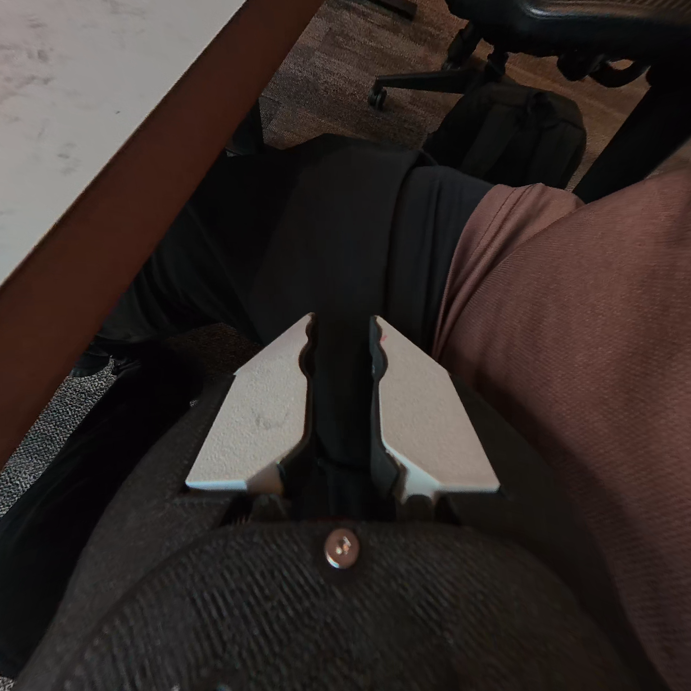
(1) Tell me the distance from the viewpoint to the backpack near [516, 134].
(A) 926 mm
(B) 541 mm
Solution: B
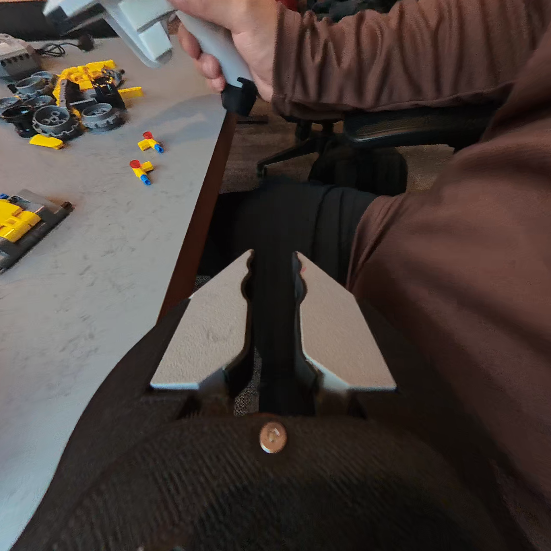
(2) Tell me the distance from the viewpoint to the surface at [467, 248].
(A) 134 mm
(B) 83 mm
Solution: A
